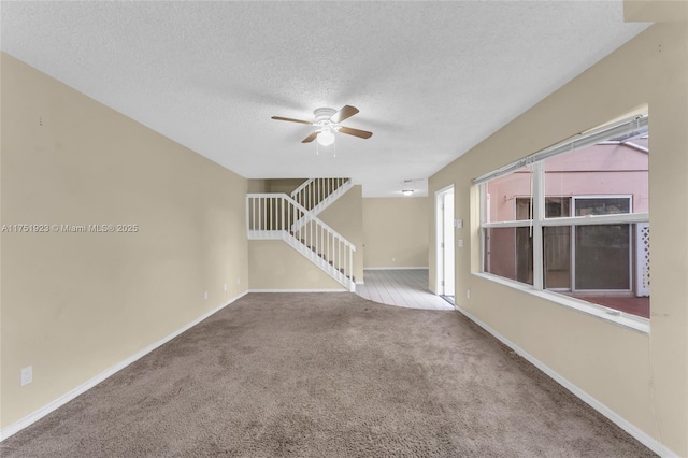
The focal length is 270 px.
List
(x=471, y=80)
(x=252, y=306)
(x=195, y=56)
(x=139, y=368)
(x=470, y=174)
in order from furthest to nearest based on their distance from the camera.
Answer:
(x=252, y=306)
(x=470, y=174)
(x=139, y=368)
(x=471, y=80)
(x=195, y=56)

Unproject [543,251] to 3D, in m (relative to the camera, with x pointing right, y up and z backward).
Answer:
(2.02, -0.22, -2.73)

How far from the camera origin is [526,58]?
186cm

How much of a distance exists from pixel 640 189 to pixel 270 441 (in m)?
2.99

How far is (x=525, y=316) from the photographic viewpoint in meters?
2.79

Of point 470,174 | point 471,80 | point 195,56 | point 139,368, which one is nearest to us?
point 195,56

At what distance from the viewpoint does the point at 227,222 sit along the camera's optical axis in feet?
16.8

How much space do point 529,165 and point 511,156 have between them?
296mm

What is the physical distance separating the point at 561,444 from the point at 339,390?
1.52m

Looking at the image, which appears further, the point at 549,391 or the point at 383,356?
the point at 383,356

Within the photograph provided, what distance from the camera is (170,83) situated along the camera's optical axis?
213 centimetres

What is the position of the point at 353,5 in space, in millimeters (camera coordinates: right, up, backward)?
(48, 1168, -1413)

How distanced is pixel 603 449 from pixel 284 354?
8.56 ft

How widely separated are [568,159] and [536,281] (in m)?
1.21

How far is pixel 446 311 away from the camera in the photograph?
4.52m

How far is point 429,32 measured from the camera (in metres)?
1.61

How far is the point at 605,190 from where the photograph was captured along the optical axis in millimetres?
2168

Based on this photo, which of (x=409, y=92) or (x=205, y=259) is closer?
(x=409, y=92)

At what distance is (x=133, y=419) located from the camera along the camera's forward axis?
1936mm

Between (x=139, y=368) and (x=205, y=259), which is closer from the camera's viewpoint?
(x=139, y=368)

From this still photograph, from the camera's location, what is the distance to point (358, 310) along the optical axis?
4.66 m

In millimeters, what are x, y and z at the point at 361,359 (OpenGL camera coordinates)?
(187, -1378, -2846)

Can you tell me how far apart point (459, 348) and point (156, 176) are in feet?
13.3
